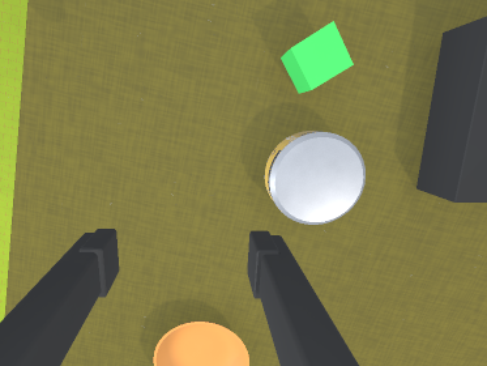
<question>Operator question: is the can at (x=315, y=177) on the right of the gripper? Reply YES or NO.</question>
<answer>YES</answer>
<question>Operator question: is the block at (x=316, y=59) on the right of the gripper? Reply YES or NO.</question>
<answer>YES</answer>
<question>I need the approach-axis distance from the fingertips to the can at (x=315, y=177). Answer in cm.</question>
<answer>12.7</answer>
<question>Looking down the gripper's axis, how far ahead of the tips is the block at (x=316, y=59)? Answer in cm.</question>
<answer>12.9</answer>
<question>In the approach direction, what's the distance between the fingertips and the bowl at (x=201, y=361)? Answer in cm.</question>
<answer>15.4</answer>
